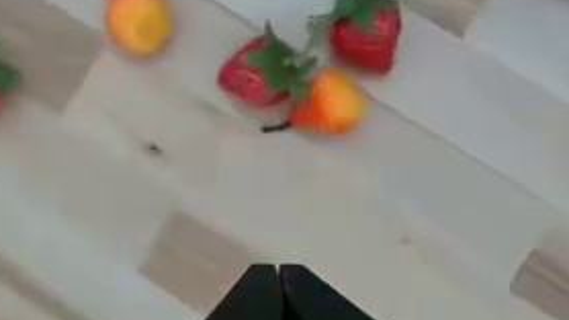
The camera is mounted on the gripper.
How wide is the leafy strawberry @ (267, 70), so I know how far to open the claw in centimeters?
3 centimeters
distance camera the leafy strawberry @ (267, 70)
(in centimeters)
29 centimeters
